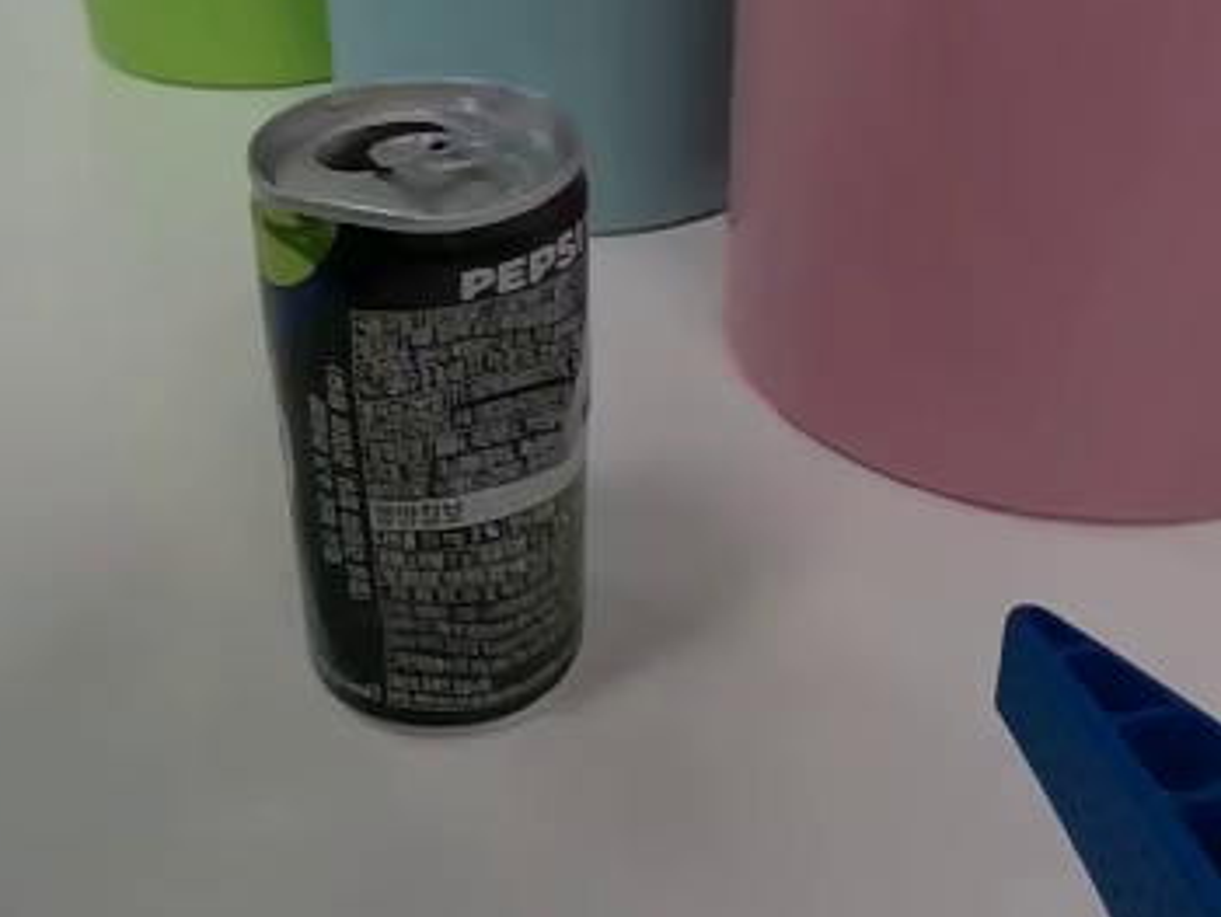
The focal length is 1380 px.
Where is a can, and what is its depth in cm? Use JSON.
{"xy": [427, 301], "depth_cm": 19.8}
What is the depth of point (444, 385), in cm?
20.8
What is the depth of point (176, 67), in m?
0.519
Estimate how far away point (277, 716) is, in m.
0.249
